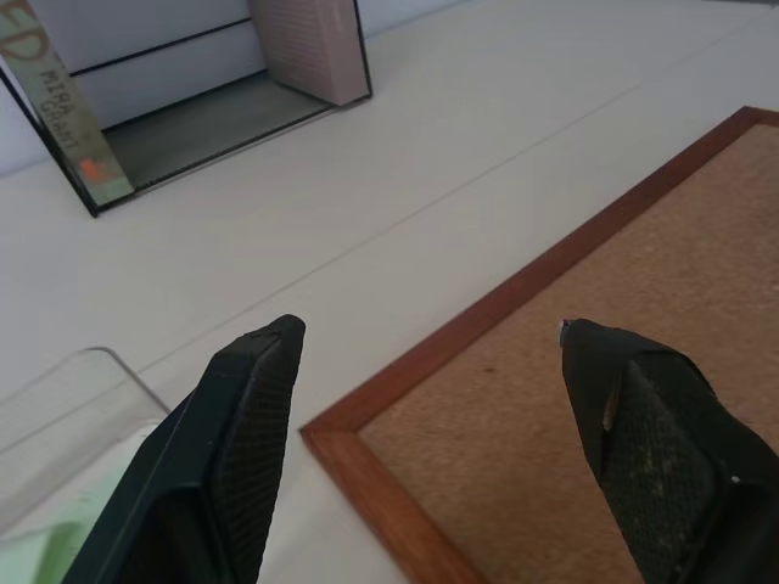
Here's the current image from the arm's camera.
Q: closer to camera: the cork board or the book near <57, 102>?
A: The cork board
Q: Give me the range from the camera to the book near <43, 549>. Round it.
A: 18 centimeters
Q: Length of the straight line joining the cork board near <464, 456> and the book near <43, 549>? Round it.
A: 17 centimeters
